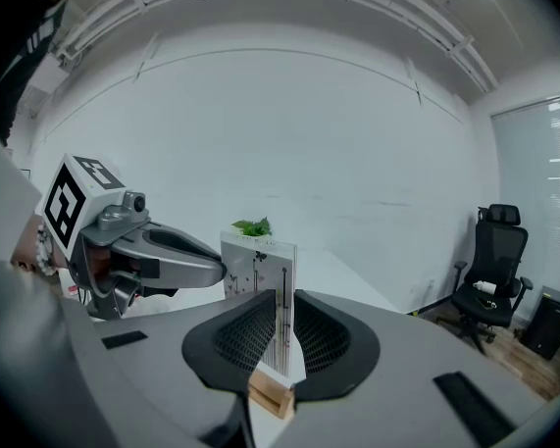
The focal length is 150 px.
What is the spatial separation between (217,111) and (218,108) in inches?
0.79

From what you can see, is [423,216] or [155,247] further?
[423,216]

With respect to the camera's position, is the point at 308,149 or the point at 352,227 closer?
the point at 308,149

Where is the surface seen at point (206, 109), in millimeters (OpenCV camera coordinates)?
(-444, -666, 691)

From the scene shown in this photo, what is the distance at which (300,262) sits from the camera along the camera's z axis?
0.68 metres

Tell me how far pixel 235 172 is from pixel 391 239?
1.05 m

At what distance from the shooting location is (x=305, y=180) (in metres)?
0.77

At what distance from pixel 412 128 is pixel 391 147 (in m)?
0.29

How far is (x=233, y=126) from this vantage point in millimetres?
714

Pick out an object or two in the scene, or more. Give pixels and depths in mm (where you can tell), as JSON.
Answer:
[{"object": "card", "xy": [260, 270], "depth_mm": 112}, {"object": "office chair", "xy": [492, 264]}, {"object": "holder", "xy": [270, 395]}]

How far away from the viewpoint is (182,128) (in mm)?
705

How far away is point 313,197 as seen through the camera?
2.558 feet

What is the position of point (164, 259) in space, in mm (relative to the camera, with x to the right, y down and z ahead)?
(-103, 32, 113)

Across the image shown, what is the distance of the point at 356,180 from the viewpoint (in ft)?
2.52

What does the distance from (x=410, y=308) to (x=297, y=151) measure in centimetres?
155.4

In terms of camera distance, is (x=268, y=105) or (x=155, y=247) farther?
(x=268, y=105)

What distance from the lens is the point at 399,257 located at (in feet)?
2.77

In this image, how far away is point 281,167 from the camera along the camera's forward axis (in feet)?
2.47
